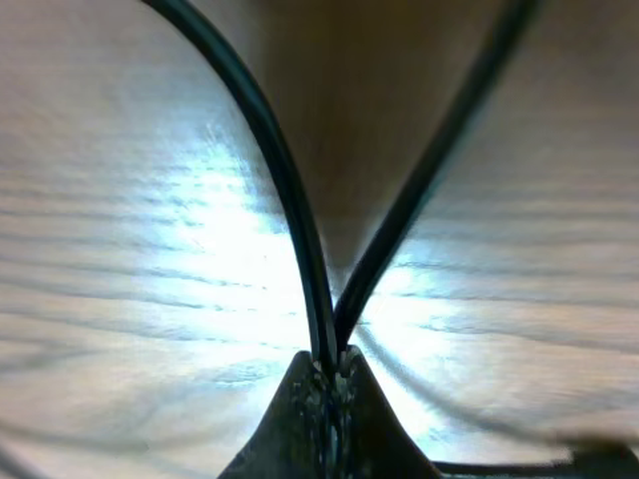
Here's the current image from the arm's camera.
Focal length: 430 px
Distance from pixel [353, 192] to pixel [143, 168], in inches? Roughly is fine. 2in
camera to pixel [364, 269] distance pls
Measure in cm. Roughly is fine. 11cm
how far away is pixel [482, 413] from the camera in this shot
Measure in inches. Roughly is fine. 5in
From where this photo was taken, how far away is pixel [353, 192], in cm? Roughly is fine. 10cm
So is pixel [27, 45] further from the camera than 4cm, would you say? Yes
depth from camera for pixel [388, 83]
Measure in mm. 86mm
